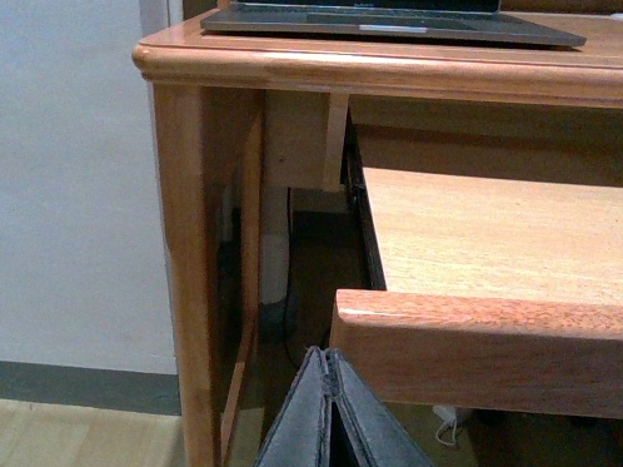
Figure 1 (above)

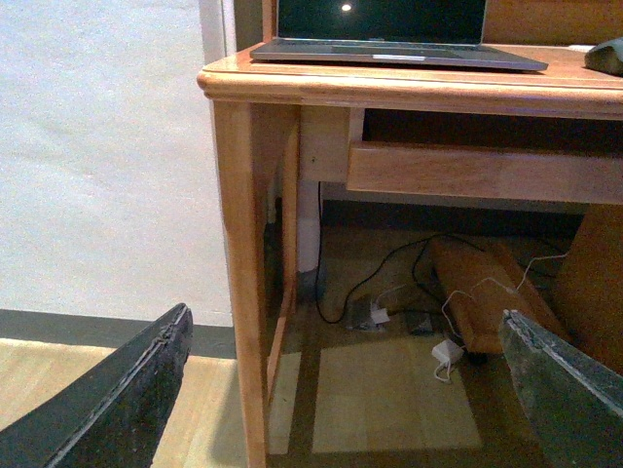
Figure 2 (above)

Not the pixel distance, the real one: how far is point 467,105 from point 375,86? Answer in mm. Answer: 81
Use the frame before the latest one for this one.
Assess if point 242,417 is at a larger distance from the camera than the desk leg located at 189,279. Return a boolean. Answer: true
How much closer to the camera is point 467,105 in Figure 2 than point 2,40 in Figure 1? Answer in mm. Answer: 282
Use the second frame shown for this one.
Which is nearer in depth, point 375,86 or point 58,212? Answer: point 375,86
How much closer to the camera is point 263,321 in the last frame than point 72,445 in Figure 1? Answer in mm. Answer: 316
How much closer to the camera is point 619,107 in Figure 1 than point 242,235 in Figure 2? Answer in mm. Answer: 84
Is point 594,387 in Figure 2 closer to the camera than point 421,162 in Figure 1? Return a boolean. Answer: true
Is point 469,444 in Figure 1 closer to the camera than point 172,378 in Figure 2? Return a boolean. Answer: false
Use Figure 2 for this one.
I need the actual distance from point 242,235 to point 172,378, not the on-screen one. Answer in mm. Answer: 356
